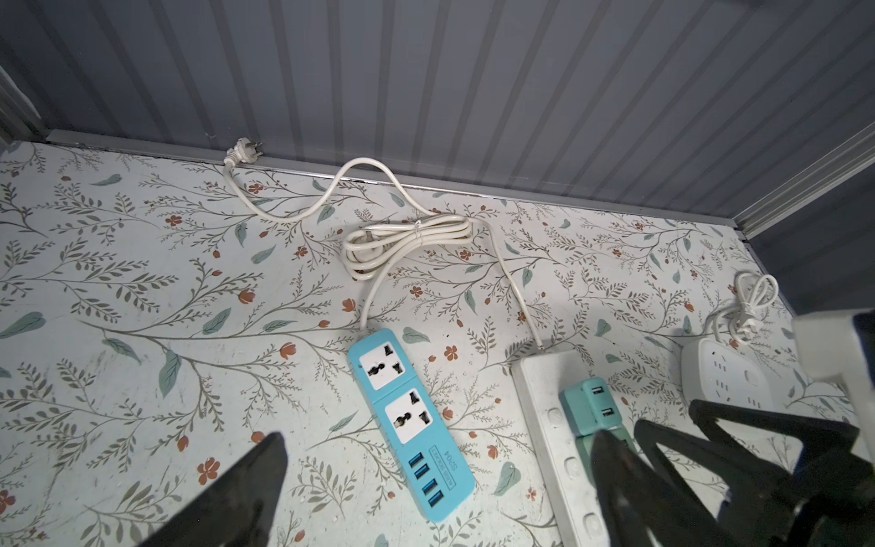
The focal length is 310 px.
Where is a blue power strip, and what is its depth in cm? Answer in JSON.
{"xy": [411, 426], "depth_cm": 27.6}
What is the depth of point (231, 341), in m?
0.30
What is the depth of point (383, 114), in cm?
41.9
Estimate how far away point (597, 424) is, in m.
0.27
